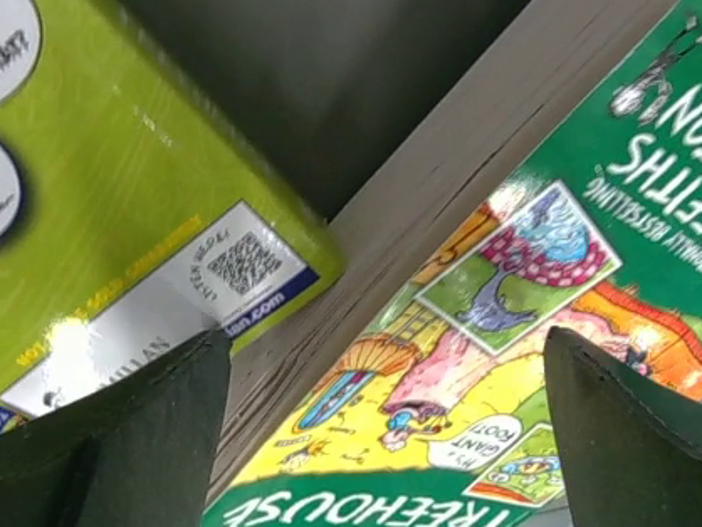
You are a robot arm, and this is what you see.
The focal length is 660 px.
farther from camera: the spot at pixel [141, 410] or the spot at pixel [351, 57]? the spot at pixel [351, 57]
Depth-wise, how much farther is the spot at pixel [244, 113] than the spot at pixel [167, 111] in cm? Round it. about 3 cm
Please estimate how far the spot at pixel [351, 57] lies from the spot at pixel [167, 111]. Report lengths in cm. Round it. about 5 cm
How far does the spot at pixel [309, 260] lie from the point of view of this shot in cm? Round it. about 14 cm
